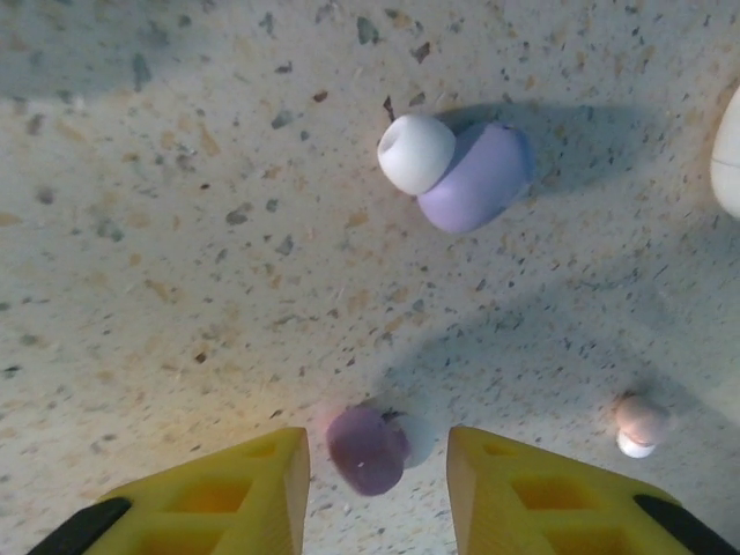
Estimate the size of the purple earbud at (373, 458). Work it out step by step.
Physical size ≈ 1.9 cm
Endpoints: (350, 406), (387, 490)
Size in pixels = √((387 - 350)² + (490 - 406)²) = 92 px
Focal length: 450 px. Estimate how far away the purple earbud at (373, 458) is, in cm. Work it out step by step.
Depth = focal length × physical size / size in pixels = 450 × 1.9 / 92 = 9.3 cm
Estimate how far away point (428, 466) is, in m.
0.12
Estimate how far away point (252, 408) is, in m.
0.09
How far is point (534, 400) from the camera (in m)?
0.13
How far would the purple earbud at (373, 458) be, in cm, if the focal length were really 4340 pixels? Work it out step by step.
Depth = focal length × physical size / size in pixels = 4340 × 1.9 / 92 = 89.6 cm
